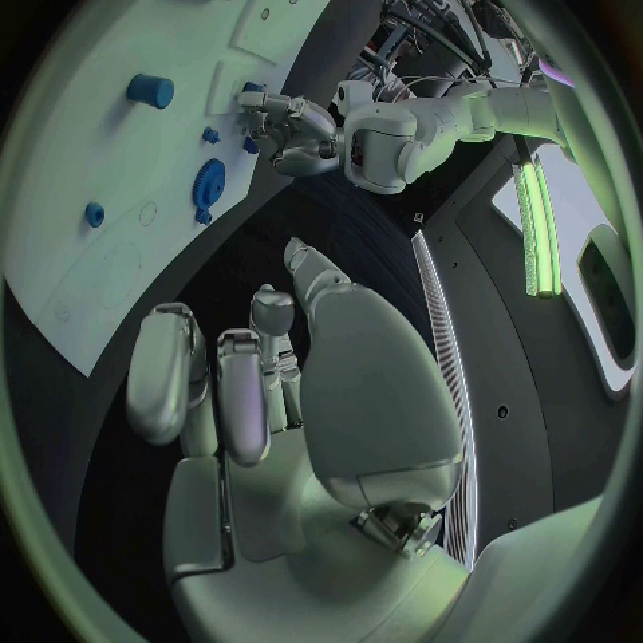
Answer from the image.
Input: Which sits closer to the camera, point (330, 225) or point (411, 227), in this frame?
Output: point (330, 225)
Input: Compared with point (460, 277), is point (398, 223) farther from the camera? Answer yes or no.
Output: yes
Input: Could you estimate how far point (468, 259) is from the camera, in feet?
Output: 5.1 feet
